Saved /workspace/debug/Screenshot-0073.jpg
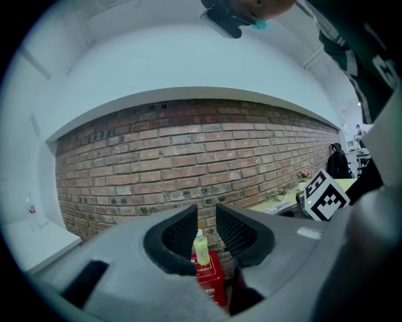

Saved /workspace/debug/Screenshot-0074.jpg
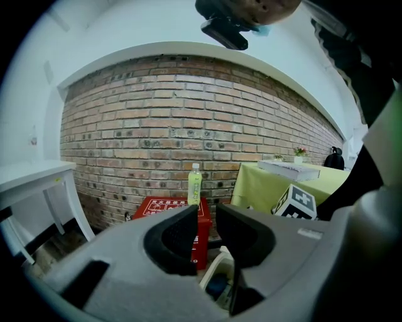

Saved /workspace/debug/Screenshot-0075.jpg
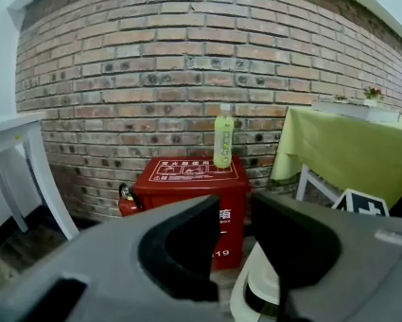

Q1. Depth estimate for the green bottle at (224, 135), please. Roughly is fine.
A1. about 448 mm

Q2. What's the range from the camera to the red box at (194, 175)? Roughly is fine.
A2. about 479 mm

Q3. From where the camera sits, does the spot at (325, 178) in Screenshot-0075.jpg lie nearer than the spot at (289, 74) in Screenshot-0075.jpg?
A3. yep

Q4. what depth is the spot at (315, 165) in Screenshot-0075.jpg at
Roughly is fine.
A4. about 371 mm

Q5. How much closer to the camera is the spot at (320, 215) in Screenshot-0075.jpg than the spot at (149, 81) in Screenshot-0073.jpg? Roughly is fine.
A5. 295 mm

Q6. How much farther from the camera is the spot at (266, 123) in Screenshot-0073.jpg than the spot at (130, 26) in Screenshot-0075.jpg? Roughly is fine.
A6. 209 mm

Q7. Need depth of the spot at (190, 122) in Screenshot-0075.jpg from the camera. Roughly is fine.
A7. about 549 mm

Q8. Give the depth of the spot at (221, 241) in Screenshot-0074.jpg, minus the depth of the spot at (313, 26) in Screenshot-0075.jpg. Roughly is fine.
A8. 318 mm

